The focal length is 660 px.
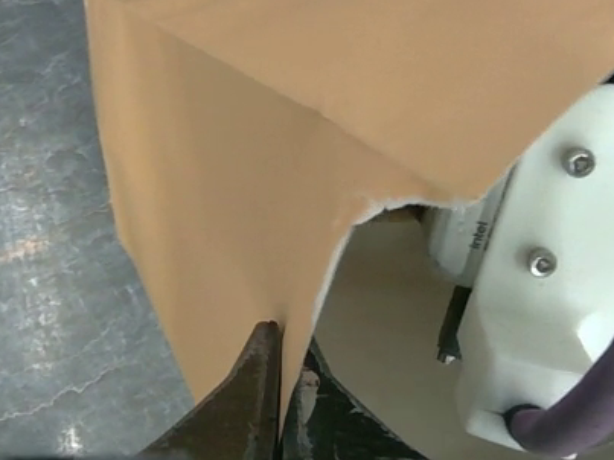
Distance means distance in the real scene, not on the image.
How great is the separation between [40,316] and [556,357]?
12.06 inches

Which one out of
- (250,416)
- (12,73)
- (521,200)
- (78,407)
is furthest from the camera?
(78,407)

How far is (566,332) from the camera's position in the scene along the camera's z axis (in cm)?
12.6

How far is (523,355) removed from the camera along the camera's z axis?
0.393 feet

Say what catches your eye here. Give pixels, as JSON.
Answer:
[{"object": "brown paper bag", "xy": [275, 87]}]

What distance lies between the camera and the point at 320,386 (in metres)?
0.104

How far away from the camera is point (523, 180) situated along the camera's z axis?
12.5cm

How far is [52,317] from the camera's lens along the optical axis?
0.359 metres

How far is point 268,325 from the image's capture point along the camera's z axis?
0.460 ft

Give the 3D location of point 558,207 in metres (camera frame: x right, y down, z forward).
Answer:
(0.047, -0.004, 0.125)

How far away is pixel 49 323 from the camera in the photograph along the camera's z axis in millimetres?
359

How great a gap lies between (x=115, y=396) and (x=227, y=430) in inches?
12.29

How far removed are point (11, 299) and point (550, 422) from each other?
12.62 inches

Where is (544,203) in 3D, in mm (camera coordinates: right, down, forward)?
(45, -5, 125)

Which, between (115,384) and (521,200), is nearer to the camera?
(521,200)

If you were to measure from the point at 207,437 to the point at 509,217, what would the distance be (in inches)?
2.89

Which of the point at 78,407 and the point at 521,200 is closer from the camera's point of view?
the point at 521,200

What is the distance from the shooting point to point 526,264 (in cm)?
12.8
